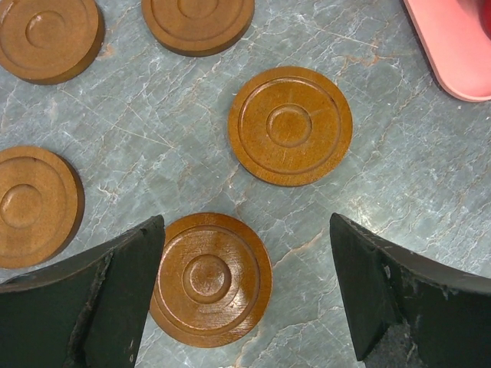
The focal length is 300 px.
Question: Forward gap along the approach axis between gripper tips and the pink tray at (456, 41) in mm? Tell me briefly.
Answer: Looks like 197 mm.

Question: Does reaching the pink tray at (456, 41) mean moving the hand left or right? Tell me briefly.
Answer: Right, as far as I can tell.

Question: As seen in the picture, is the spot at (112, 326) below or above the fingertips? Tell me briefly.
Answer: In the picture, the spot at (112, 326) is below the fingertips.

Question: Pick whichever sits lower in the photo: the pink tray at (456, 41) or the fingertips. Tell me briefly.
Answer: In the photo, the fingertips appear lower than the pink tray at (456, 41).

